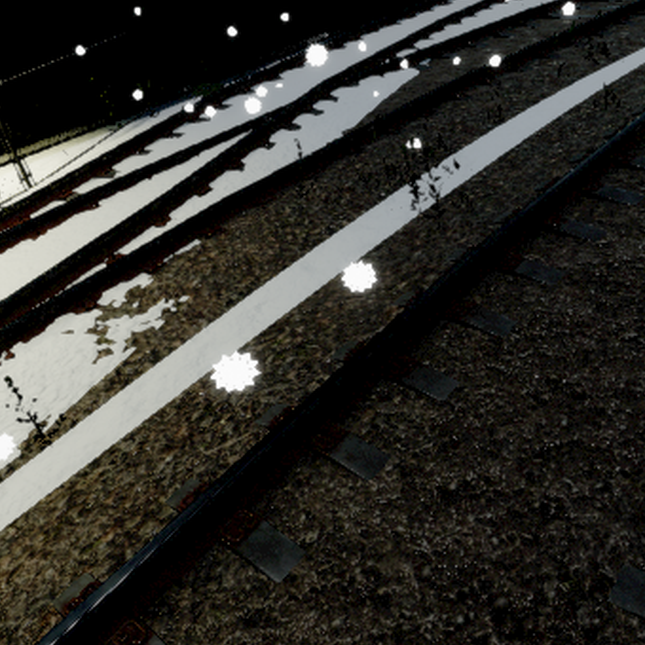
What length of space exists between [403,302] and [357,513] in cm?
174

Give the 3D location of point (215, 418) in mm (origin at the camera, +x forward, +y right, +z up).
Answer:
(3672, -642, -569)

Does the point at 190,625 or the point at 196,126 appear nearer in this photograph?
the point at 190,625

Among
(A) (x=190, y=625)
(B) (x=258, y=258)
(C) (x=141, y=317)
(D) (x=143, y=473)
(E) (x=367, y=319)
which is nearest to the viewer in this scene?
(A) (x=190, y=625)

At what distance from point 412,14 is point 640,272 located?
13.9 meters

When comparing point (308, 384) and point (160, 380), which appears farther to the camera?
point (160, 380)

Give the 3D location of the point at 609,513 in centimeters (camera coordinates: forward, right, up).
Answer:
(259, 122, -80)

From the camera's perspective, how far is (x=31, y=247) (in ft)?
21.2

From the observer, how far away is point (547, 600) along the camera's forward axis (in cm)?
233

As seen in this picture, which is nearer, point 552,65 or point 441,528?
point 441,528

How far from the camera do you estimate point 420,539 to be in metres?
2.66

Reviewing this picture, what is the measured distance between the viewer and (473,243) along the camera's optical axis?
187 inches

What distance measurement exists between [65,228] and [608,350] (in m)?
5.69

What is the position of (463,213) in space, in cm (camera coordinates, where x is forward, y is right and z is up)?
(538, 126, 98)

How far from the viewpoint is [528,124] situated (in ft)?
24.1

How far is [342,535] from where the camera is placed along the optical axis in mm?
2753

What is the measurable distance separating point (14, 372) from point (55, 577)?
1.97 m

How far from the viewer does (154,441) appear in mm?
3663

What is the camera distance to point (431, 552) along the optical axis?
260cm

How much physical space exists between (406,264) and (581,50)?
6.93 metres

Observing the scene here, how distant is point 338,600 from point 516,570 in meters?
0.73

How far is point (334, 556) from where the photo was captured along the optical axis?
2.67 m

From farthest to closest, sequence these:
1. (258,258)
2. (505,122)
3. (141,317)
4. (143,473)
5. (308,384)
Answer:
1. (505,122)
2. (258,258)
3. (141,317)
4. (308,384)
5. (143,473)
